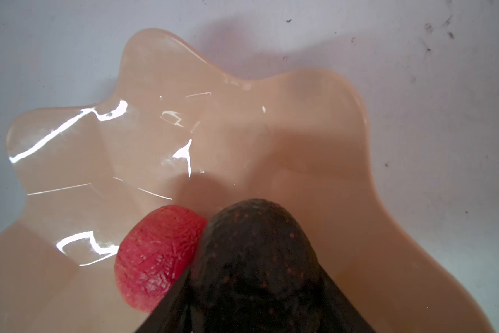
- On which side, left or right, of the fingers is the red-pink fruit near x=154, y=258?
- Left.
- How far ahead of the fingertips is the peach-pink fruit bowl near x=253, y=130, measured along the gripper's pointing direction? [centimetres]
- About 4.0 cm.
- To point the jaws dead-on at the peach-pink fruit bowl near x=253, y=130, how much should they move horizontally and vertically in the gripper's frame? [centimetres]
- 0.3 cm to the right, 5.7 cm up.
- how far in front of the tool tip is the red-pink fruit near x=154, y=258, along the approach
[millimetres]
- About 7 mm.
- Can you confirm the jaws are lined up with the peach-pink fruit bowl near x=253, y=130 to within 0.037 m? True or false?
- False.
